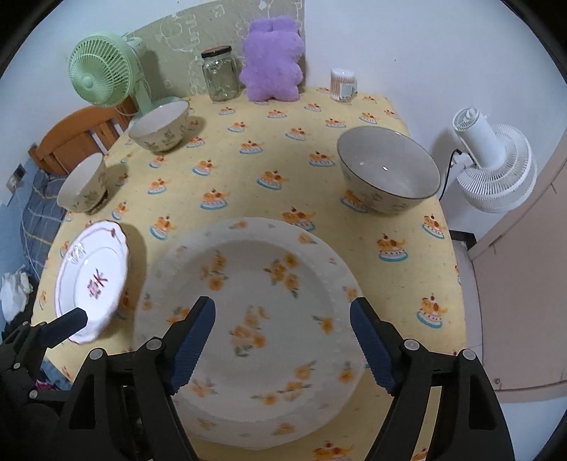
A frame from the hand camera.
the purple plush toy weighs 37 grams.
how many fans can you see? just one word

two

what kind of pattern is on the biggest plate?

it has a pattern of orange and yellow flowers.

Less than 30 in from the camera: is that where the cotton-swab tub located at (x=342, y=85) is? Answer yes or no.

yes

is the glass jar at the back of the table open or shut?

the jar is shut with a dark lid on it.

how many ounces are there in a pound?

16 ounces

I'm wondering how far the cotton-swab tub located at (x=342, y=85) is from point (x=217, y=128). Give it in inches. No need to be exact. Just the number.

11

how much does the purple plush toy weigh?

37 grams

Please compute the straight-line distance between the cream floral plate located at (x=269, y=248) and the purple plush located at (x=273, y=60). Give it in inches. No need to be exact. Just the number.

16

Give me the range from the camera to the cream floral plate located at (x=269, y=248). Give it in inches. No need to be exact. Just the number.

8

